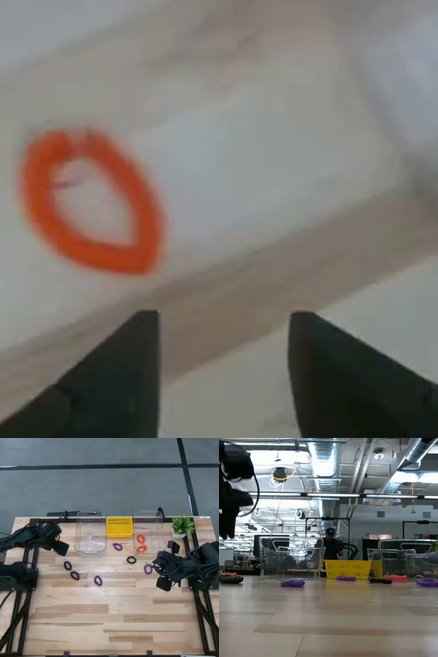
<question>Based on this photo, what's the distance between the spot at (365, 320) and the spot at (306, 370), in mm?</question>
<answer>137 millimeters</answer>
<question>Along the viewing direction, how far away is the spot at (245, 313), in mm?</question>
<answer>220 millimeters</answer>
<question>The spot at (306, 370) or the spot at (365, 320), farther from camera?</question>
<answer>The spot at (365, 320)</answer>
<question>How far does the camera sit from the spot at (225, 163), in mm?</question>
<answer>225 millimeters</answer>
